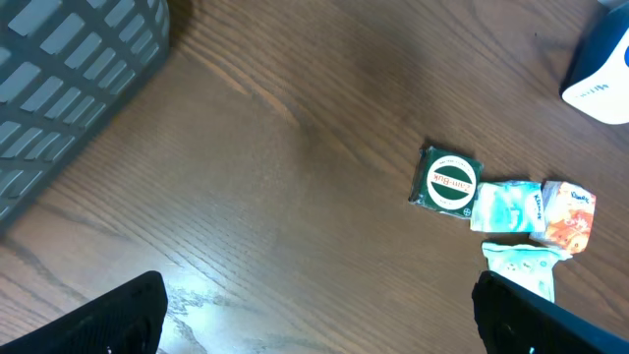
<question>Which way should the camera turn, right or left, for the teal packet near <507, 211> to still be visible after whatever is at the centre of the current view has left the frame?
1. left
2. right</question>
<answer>2.</answer>
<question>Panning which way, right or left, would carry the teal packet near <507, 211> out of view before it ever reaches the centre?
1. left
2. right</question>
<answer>1.</answer>
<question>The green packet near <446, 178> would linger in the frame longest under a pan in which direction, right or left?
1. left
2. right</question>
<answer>2.</answer>
